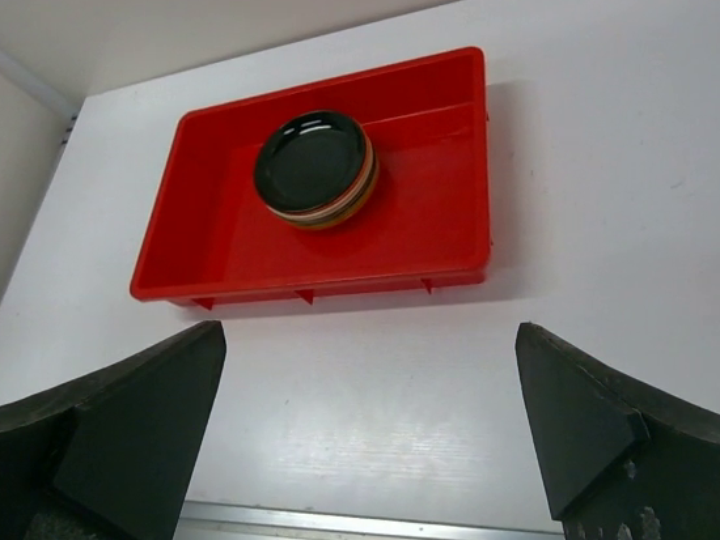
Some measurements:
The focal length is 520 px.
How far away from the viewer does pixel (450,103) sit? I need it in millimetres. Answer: The depth is 660 millimetres.
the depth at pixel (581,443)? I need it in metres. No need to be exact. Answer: It's roughly 0.10 metres from the lens.
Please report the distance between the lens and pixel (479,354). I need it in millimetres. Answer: The camera is 518 millimetres from pixel (479,354).
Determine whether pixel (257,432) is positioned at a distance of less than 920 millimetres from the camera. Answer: Yes
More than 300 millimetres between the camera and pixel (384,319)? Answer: Yes
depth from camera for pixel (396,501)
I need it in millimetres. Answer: The camera is 490 millimetres from pixel (396,501).
